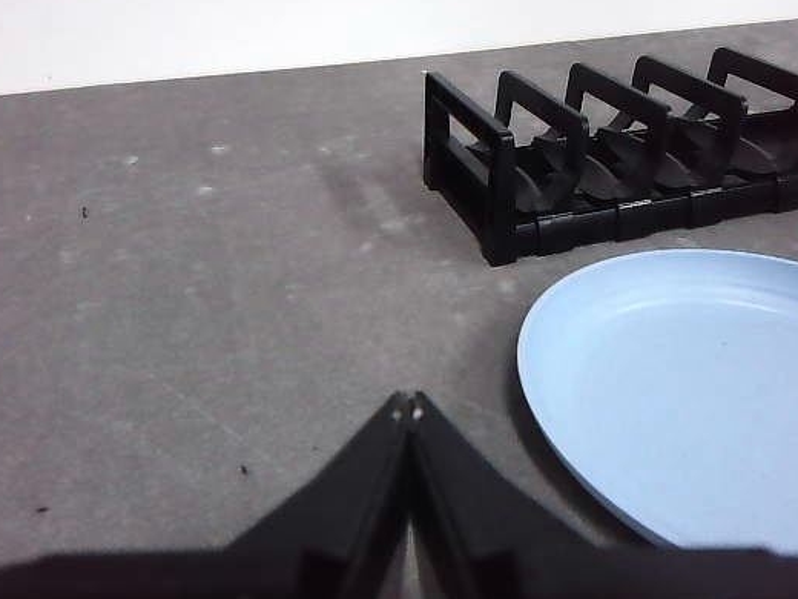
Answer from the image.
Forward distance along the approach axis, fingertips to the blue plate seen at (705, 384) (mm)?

156 millimeters

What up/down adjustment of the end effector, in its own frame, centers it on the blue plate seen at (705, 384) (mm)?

81 millimeters down

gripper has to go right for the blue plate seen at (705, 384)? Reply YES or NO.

YES

